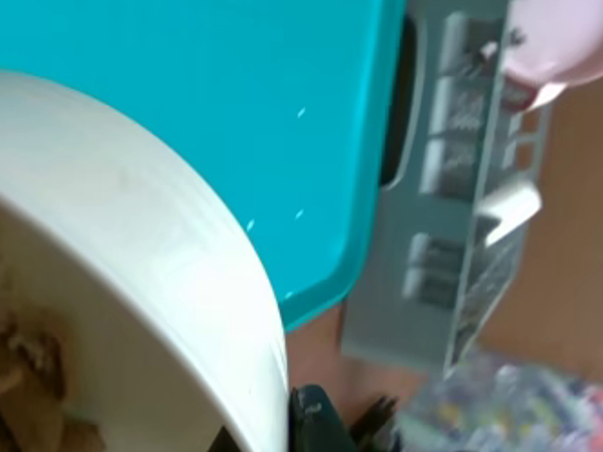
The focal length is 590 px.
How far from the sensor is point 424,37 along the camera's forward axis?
49.9cm

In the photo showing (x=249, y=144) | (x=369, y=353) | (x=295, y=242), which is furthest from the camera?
(x=369, y=353)

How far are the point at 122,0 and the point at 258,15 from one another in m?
0.105

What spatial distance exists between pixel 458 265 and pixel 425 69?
6.71 inches

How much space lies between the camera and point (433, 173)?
0.514 m

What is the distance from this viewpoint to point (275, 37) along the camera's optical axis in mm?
340

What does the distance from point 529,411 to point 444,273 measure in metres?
0.718

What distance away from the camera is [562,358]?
105.5 centimetres

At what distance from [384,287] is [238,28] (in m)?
0.307

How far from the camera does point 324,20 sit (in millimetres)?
394

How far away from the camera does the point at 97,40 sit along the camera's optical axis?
0.740 feet

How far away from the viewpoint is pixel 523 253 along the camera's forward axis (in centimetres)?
105.3

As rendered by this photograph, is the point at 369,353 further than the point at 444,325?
Yes

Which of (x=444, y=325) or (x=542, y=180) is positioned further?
(x=542, y=180)

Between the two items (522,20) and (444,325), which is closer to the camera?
(444,325)

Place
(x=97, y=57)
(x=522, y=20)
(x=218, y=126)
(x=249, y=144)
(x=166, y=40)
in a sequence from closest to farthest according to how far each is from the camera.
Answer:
1. (x=97, y=57)
2. (x=166, y=40)
3. (x=218, y=126)
4. (x=249, y=144)
5. (x=522, y=20)

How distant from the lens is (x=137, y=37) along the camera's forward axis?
24.4 cm

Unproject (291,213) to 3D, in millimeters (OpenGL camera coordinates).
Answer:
(-7, 9, -409)

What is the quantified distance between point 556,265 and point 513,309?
4.33 inches

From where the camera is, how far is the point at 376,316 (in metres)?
0.551

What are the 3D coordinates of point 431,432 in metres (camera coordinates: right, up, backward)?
(0.254, -0.406, -1.183)

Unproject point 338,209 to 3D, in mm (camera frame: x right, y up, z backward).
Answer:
(30, 14, -488)

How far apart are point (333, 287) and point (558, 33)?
40.5cm
